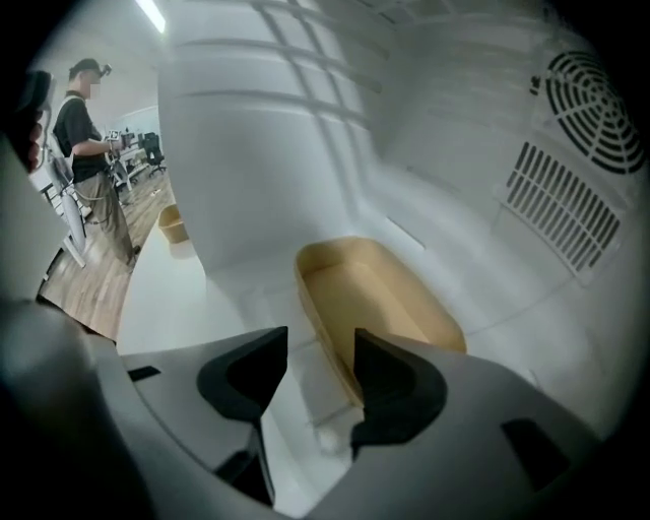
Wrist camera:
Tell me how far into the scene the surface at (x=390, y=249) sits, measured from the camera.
7 in

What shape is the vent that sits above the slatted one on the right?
Round

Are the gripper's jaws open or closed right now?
Open

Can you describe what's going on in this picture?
A gripper with black fingertips is reaching toward a tan container inside a white, glossy compartment with vents on its right side. Another tan container sits off to the left. In the background, a person in a cap and dark shirt stands on a wood-look floor in a bright room.

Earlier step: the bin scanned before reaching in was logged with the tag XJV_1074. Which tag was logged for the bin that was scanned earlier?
XJV_1074

